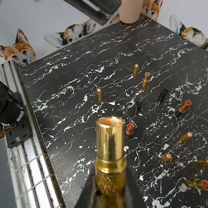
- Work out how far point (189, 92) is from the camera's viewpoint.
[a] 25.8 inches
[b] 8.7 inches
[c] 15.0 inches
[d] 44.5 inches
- c
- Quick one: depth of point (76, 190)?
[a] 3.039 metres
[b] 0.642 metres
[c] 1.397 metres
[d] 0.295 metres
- d
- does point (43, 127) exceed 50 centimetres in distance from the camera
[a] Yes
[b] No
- b
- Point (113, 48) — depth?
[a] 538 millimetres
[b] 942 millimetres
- a
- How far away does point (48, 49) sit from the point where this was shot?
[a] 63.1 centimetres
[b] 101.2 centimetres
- a
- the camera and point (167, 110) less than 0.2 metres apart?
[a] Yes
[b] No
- b
